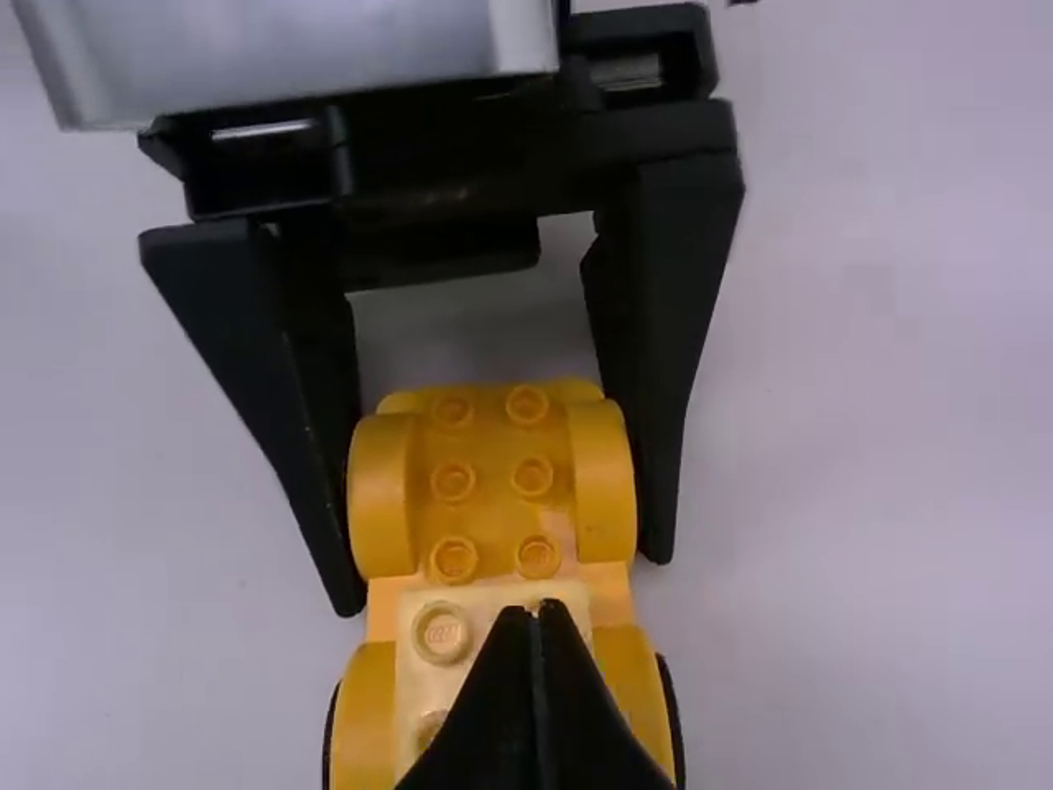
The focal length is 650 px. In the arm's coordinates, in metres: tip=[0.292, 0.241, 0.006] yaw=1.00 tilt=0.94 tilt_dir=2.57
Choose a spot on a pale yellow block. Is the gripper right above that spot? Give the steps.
Pale yellow block: pixel (440, 660)
Where the gripper would land: (536, 670)
Gap right in the picture ≈ -0.016 m
Gap up in the picture ≈ -0.002 m
Picture right, in the arm's axes = (cos(yaw), sin(yaw)) = (cos(1.00), sin(1.00)) = (0.540, 0.841)
Picture up, in the arm's axes = (-sin(yaw), cos(yaw)) = (-0.841, 0.540)
Move = gap right * picture right + gap up * picture up = -0.016 * (0.540, 0.841) + (-0.002) * (-0.841, 0.540) = (-0.007, -0.015) m
Goal = tip + move = (0.292, 0.241) + (-0.007, -0.015) = (0.285, 0.226) m
Distance to move = sqrt((-0.007)^2 + (-0.015)^2) = 0.017 m
Lined up (within 0.02 m)? 0.017 < 0.02, so yes
